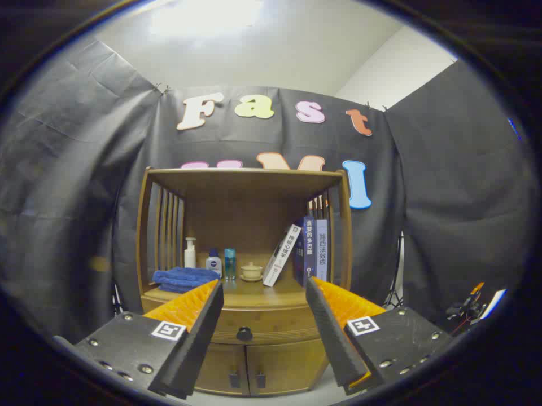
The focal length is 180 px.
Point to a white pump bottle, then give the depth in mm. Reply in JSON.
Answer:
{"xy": [189, 254], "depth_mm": 622}

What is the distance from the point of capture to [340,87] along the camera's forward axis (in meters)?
1.765

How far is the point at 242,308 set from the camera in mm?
365

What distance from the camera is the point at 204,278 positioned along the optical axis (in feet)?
1.486

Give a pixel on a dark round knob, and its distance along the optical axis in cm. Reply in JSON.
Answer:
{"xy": [244, 334], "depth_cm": 29.6}

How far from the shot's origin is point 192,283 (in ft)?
1.345

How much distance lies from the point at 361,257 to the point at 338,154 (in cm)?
68.4

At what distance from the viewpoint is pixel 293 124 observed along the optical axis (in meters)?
1.041

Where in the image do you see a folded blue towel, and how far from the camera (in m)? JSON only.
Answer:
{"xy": [183, 278], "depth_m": 0.423}

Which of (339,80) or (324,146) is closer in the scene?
(324,146)

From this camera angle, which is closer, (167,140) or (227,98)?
(167,140)

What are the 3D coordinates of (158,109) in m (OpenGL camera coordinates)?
(-0.748, 0.741, -0.924)

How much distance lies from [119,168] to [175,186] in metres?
0.484

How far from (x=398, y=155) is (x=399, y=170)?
151mm

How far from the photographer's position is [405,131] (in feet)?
3.366

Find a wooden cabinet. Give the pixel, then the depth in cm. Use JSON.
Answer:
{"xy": [243, 225], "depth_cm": 76.4}

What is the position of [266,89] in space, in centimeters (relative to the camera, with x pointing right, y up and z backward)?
(-2.1, 97.8, -114.4)

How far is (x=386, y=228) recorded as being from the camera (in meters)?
0.955

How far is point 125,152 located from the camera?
0.719 m

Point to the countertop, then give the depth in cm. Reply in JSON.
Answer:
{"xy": [248, 293], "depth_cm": 47.9}

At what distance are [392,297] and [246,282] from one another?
1.084m

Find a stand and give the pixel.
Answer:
(468, 307)
